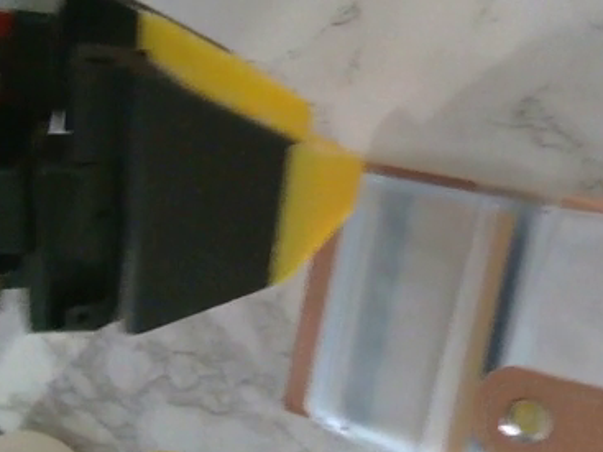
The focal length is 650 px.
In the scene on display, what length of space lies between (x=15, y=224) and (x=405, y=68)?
162 millimetres

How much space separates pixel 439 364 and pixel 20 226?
13.9 cm

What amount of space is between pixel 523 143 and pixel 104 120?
14.8 centimetres

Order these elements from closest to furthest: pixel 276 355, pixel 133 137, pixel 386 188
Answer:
pixel 133 137, pixel 386 188, pixel 276 355

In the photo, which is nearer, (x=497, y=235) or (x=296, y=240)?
(x=296, y=240)

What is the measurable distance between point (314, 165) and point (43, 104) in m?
0.063

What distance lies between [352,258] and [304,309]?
34 millimetres

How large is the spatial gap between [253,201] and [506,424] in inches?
2.93

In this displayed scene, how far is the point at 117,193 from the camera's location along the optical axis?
13.8 centimetres

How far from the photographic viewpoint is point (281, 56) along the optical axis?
27.9 cm

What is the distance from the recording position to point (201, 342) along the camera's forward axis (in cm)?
29.8

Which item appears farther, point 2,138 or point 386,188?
point 386,188

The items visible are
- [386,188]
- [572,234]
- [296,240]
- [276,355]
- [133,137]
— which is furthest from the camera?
[276,355]

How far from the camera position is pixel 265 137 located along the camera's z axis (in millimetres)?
138

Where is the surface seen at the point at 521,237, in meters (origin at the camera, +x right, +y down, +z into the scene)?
(0.072, 0.004, 0.207)

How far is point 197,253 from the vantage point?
5.65 inches

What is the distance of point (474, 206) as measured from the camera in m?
0.212

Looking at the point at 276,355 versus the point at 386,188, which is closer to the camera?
the point at 386,188

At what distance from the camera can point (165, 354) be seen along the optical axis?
12.21 inches

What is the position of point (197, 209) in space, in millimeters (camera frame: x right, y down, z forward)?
(-22, -3, 139)

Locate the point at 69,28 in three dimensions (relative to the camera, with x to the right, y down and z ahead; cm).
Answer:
(-6.0, -5.2, 17.3)

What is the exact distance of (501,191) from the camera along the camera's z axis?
0.728ft

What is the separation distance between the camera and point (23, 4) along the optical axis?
15.5 cm
